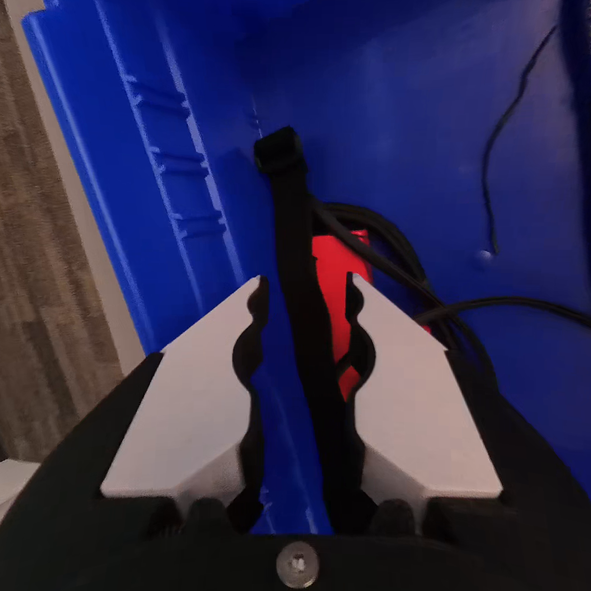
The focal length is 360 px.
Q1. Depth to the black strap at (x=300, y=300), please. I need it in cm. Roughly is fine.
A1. 18cm

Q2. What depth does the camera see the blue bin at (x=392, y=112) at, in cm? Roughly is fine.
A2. 17cm

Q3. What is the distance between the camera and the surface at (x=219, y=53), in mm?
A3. 176mm

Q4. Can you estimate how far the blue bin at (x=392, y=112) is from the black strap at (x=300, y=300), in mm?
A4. 95mm

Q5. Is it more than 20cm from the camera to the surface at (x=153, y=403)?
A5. no

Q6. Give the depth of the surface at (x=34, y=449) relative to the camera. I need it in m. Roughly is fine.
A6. 1.92m

